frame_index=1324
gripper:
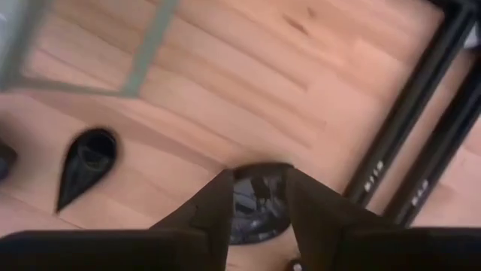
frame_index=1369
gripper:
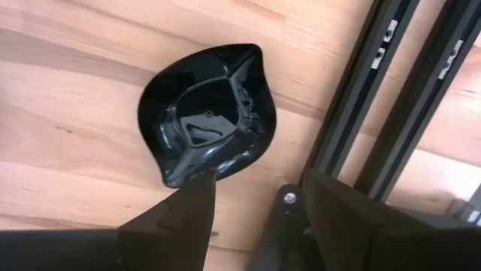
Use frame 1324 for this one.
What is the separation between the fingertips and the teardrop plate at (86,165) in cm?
21.8 centimeters, roughly.
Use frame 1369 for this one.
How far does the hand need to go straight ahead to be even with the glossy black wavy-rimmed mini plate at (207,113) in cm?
Around 5.8 centimeters to go.
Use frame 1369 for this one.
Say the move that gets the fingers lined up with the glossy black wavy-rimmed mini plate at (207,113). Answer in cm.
3.1 centimeters left and 1.4 centimeters up.
